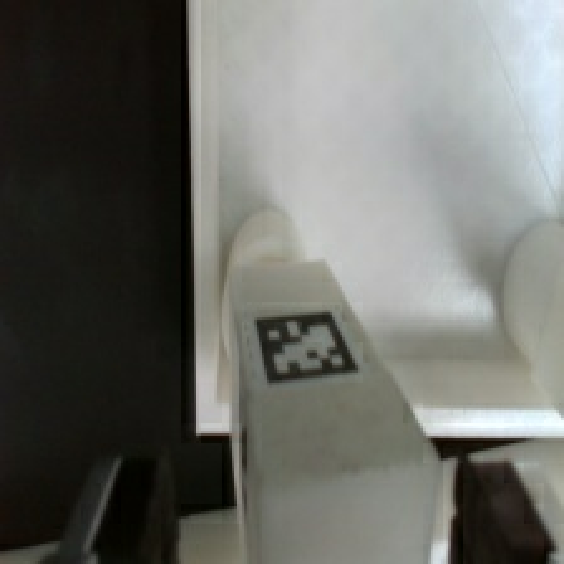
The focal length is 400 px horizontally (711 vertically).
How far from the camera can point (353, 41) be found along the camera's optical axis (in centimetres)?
15.0

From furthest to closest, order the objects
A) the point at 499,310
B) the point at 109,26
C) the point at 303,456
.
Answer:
the point at 499,310 > the point at 109,26 > the point at 303,456

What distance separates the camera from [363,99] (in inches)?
6.07

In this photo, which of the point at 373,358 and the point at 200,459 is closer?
the point at 373,358

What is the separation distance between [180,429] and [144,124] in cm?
7.5

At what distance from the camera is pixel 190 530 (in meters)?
0.178

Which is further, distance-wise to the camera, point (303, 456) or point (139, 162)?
point (139, 162)

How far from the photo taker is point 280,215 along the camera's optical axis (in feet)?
0.520

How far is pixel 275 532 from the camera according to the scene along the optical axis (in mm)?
66

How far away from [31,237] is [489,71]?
0.602 ft

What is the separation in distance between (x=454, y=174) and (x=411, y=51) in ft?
0.110

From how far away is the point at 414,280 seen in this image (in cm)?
16.9

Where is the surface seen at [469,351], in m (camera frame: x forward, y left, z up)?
(0.176, -0.081, -0.018)

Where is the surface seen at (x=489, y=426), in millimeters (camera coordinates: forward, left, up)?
(155, -79, -33)

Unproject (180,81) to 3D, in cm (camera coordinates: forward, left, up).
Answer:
(15.1, 4.0, 4.2)

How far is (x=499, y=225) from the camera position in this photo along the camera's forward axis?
16.6 centimetres

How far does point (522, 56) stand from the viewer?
0.154 meters

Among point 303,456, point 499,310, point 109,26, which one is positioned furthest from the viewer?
point 499,310

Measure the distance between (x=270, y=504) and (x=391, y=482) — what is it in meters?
0.020

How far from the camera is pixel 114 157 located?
15.5cm

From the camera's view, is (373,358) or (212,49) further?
(212,49)

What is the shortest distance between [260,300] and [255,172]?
0.057 metres

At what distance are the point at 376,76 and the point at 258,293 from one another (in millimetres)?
76
